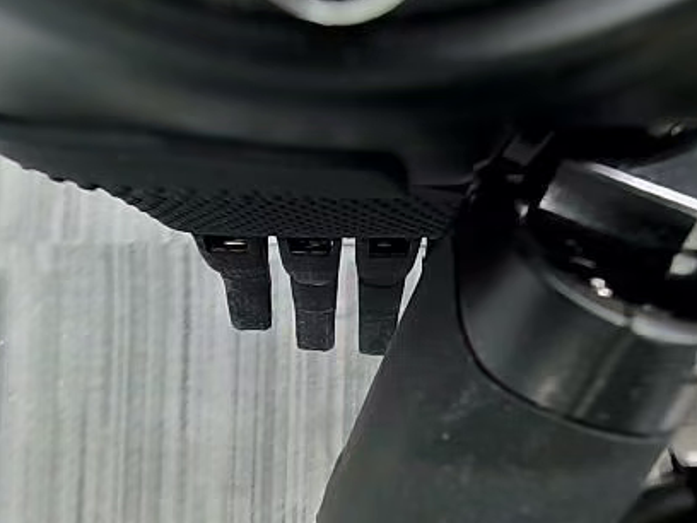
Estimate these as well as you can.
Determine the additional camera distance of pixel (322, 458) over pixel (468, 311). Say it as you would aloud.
Twenty-three inches
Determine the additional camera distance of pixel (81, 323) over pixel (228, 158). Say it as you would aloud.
Twenty-six inches
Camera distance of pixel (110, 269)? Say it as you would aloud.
Twenty-nine inches
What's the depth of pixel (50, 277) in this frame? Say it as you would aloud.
Twenty-nine inches
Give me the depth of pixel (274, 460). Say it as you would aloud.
Twenty-six inches
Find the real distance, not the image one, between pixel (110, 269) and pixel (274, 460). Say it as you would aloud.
Fourteen inches
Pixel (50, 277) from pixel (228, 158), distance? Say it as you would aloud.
Thirty-one inches
